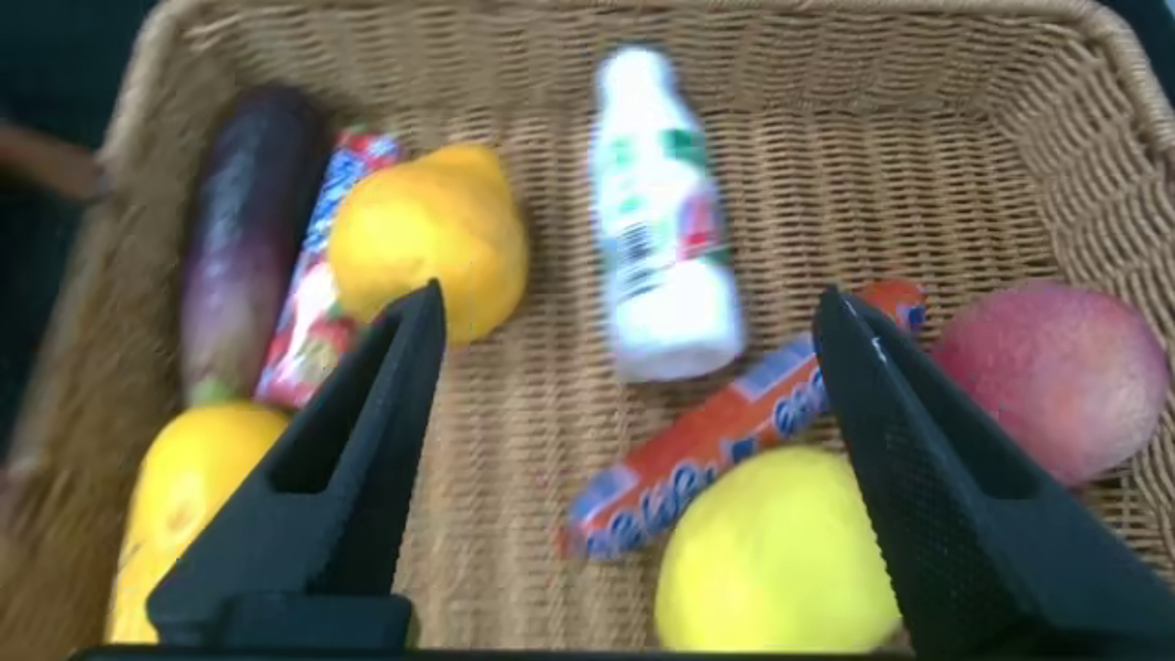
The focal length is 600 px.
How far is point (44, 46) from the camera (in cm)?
30.5
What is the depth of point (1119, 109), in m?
0.24
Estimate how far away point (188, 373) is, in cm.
21.6
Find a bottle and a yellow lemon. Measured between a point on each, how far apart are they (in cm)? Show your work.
Bottle: at (671, 294), depth ≈ 20.9 cm
Yellow lemon: at (426, 221), depth ≈ 20.2 cm
Offset in the image plane ≈ 8.7 cm
Depth offset = 20.9 - 20.2 = 0.7 cm
Total distance = √(offset in the image plane² + depth offset²) = √(8.7² + 0.7²) = 8.7 cm
